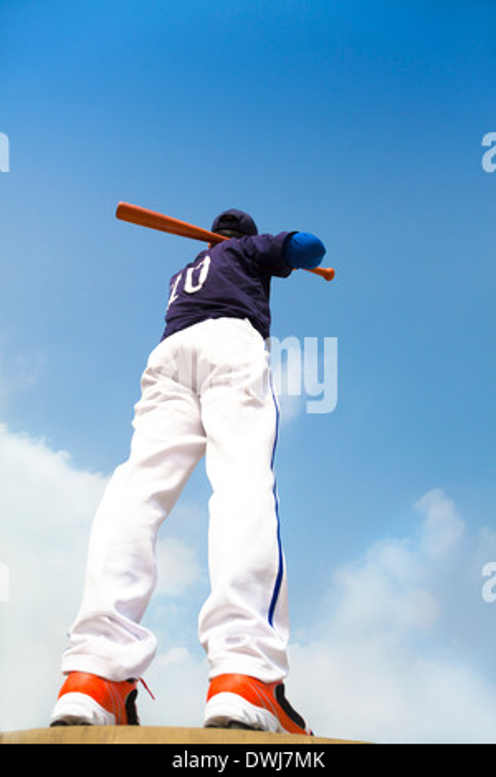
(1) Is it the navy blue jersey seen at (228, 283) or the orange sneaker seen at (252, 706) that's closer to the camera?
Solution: The orange sneaker
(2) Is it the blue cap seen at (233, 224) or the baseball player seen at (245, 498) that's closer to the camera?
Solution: The baseball player
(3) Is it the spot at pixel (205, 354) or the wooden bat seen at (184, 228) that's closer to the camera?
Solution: The spot at pixel (205, 354)
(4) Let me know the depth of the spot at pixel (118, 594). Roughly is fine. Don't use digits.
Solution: Eight feet
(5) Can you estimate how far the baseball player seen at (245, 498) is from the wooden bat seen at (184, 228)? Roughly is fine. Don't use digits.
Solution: Four feet
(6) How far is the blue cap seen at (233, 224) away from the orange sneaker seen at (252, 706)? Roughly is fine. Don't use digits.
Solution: Six feet
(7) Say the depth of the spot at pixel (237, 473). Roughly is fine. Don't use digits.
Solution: Eight feet
